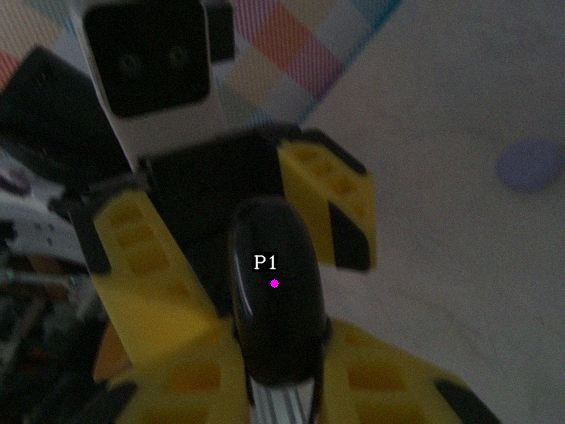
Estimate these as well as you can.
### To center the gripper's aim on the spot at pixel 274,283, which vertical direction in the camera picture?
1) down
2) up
2

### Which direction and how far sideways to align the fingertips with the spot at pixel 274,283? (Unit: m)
0.002 m to the left

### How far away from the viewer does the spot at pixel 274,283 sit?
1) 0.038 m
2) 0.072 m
2

